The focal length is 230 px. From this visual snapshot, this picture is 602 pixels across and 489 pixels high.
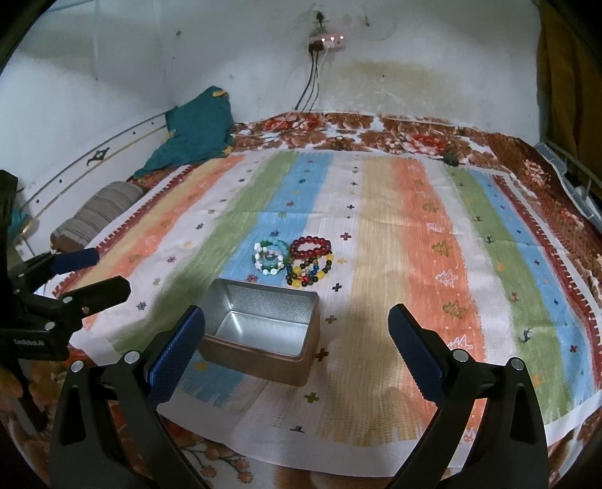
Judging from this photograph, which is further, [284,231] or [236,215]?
[236,215]

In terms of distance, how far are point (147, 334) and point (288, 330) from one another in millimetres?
227

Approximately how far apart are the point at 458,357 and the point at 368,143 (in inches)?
34.25

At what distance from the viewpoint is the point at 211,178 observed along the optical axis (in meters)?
0.703

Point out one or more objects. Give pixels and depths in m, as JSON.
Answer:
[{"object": "floral bedspread", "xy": [406, 132], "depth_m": 0.800}, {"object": "empty metal tin", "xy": [263, 331], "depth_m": 0.296}]

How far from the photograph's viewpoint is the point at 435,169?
0.631 m

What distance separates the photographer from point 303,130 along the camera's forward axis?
0.948 metres

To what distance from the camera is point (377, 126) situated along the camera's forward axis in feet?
2.796

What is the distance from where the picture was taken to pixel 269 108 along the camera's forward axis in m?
1.022

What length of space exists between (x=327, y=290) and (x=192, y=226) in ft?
1.177

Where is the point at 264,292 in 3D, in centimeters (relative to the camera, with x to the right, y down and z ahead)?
(-4.5, 5.8, 28.2)

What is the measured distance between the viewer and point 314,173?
2.119 ft

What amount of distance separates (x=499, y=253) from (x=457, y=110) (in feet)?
2.681

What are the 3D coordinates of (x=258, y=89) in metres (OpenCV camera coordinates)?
(-0.210, -0.787, 0.958)

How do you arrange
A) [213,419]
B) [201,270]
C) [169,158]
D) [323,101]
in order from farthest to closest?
1. [323,101]
2. [169,158]
3. [201,270]
4. [213,419]

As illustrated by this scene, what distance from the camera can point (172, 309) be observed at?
0.329 metres

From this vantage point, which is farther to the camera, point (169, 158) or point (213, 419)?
point (169, 158)

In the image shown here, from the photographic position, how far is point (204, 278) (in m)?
0.378
